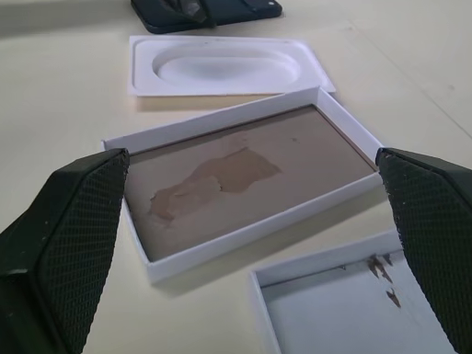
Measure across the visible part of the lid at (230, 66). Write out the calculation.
True size ≈ 17.2 cm
Edge pixels: (131, 66), (321, 66)
Apparent size = 321 − 131 = 190 px
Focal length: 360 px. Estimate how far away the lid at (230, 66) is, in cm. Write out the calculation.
Depth = focal length × true size / apparent size = 360 × 17.2 / 190 = 32.6 cm
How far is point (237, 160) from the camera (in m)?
0.250
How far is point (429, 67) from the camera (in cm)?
35.1
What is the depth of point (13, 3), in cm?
39.4
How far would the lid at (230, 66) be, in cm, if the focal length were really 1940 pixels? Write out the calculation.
Depth = focal length × true size / apparent size = 1940 × 17.2 / 190 = 175.6 cm
